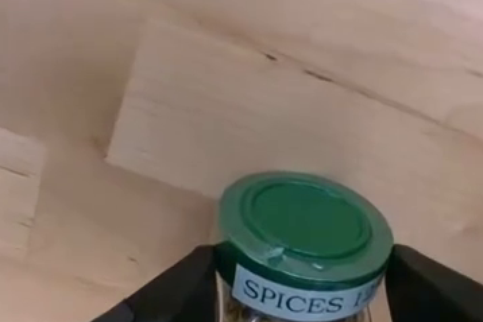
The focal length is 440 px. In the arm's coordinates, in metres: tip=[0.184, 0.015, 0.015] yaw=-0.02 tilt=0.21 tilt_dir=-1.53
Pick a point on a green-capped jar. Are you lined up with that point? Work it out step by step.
Green-capped jar: at (301, 283)
Where the gripper would land: (310, 263)
Error right in the picture ≈ -0.004 m
Error up in the picture ≈ 0.008 m (measured in the arm's xy plane; from this camera angle, the point appears below the landing spot)
Picture right, in the arm's axes = (cos(yaw), sin(yaw)) = (cos(-0.02), sin(-0.02)) = (1.000, -0.020)
Picture up, in the arm's axes = (-sin(yaw), cos(yaw)) = (0.020, 1.000)
Move = error right * picture right + error up * picture up = -0.004 * (1.000, -0.020) + 0.008 * (0.020, 1.000) = (-0.004, 0.008) m
Goal = tip + move = (0.184, 0.015) + (-0.004, 0.008) = (0.180, 0.023) m
Length of the move = sqrt((-0.004)^2 + 0.008^2) = 0.009 m
Lined up (within 0.02 m)? 0.009 < 0.02, so yes
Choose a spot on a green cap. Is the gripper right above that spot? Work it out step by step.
Green cap: at (305, 222)
Where the gripper would land: (310, 263)
Error right in the picture ≈ -0.001 m
Error up in the picture ≈ 0.010 m
Picture right, in the arm's axes = (cos(yaw), sin(yaw)) = (cos(-0.02), sin(-0.02)) = (1.000, -0.020)
Picture up, in the arm's axes = (-sin(yaw), cos(yaw)) = (0.020, 1.000)
Move = error right * picture right + error up * picture up = -0.001 * (1.000, -0.020) + 0.010 * (0.020, 1.000) = (-0.001, 0.010) m
Goal = tip + move = (0.184, 0.015) + (-0.001, 0.010) = (0.183, 0.025) m
Length of the move = sqrt((-0.001)^2 + 0.010^2) = 0.010 m
Lined up (within 0.02 m)? 0.010 < 0.02, so yes
